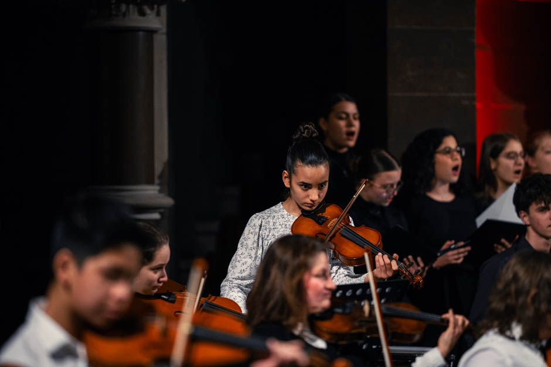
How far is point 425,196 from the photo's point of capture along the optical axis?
9.31m

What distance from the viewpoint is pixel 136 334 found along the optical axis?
3.62 metres

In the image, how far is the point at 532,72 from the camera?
1194 cm

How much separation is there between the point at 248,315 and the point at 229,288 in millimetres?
1492

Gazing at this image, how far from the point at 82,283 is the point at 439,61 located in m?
7.70

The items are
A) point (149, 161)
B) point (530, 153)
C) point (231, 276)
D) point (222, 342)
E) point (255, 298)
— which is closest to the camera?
point (222, 342)

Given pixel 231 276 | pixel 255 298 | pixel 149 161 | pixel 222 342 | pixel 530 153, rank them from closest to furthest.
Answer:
pixel 222 342 < pixel 255 298 < pixel 231 276 < pixel 149 161 < pixel 530 153

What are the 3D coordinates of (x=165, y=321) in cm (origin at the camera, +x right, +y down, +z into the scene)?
(-26, 32, 369)

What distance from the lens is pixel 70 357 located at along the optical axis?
11.9ft

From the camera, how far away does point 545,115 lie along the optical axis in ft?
39.3

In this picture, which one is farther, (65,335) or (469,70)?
(469,70)

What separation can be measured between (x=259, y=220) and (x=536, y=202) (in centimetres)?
156

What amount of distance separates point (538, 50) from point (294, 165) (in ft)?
18.6

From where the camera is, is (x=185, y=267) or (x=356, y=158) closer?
(x=356, y=158)

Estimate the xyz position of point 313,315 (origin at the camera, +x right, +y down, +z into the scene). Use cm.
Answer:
(13, 44, 525)

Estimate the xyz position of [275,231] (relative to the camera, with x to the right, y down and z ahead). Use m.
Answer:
(0.00, 0.20, 6.69)

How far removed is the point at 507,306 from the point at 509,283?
10 cm

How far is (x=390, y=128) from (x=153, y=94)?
2248 mm

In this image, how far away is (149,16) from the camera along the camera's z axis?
8961 mm

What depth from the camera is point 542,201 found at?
24.8 ft

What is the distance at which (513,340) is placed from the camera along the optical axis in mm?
5023

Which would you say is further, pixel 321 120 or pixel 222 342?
pixel 321 120

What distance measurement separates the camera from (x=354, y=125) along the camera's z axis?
31.1 feet
